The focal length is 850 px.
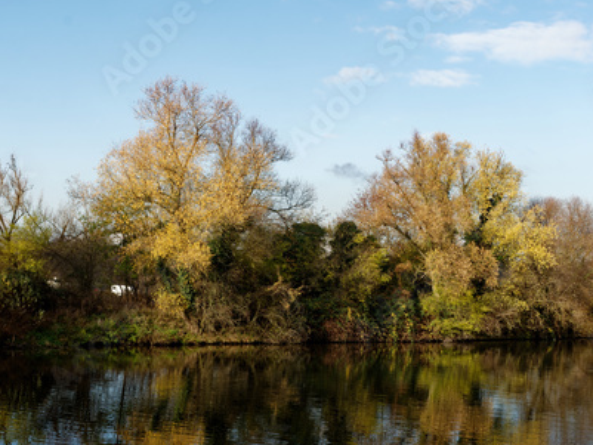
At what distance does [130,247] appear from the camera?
42.4 metres

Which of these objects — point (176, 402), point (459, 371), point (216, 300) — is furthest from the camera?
point (216, 300)

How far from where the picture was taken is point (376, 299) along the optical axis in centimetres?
5175

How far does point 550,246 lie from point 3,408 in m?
42.1

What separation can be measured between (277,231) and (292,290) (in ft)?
12.7

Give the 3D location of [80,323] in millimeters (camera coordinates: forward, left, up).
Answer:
(42624, 11002, -5154)

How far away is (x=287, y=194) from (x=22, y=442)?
31.7 metres

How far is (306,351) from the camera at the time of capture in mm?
44153

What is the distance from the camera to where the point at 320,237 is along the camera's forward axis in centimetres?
4996

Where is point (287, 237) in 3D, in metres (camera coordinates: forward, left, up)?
(48.97, 0.52, -0.92)

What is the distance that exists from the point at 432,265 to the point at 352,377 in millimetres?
18590

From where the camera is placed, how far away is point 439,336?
52.9 metres

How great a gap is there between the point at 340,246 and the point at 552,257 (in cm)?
1278

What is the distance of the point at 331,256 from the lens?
1974 inches

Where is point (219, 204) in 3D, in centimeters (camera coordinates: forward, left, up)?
(4215, 382, 82)

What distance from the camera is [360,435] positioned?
19.6m

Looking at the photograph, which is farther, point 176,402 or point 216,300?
point 216,300

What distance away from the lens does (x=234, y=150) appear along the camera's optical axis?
4583cm

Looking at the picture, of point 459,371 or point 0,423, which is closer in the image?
point 0,423

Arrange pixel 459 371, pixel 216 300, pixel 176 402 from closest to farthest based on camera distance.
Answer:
pixel 176 402, pixel 459 371, pixel 216 300

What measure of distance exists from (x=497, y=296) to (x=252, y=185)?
18376 mm

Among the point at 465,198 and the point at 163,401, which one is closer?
the point at 163,401

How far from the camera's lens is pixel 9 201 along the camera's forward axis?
4450 cm
